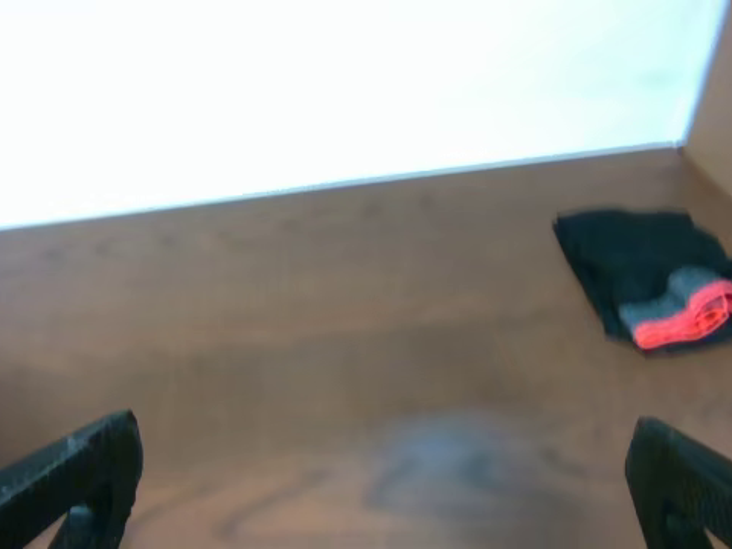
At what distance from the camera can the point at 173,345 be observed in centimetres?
63.9

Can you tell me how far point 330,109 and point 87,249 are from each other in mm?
461

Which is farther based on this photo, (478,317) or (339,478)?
(478,317)

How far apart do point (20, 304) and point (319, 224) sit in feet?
1.49

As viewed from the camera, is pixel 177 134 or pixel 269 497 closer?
pixel 269 497

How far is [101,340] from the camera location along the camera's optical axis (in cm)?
66.3

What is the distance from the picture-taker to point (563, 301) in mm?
607

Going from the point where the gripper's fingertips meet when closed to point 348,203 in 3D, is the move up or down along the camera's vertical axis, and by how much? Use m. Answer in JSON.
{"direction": "up", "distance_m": 0.153}

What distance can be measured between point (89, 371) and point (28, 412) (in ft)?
0.24

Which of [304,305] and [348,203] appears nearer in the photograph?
[304,305]

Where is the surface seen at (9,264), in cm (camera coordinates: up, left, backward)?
(1.6, 58.0, -82.4)

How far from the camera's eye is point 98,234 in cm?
85.7

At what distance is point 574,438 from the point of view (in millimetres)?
474

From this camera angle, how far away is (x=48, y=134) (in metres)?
0.80

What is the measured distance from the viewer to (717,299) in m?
0.50

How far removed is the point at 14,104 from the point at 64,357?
41.6cm

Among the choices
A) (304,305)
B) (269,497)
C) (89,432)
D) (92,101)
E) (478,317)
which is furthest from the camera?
(92,101)

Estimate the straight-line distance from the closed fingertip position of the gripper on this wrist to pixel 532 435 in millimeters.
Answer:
438

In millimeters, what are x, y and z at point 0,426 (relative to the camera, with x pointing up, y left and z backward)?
(-174, 418, -579)

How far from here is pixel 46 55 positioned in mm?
727

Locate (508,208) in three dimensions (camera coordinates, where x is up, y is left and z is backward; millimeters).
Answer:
(104, -224, -766)

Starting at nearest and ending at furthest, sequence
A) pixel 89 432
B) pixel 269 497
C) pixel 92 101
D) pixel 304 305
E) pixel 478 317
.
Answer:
pixel 89 432
pixel 269 497
pixel 478 317
pixel 304 305
pixel 92 101

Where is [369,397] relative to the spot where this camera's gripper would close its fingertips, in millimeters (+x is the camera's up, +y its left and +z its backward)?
(-100, -1, -447)

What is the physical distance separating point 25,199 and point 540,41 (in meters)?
0.90

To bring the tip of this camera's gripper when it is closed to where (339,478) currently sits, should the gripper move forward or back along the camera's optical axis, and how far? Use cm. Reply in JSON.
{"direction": "forward", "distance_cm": 38.3}

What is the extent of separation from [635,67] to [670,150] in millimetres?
167

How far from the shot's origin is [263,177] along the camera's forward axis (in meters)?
0.86
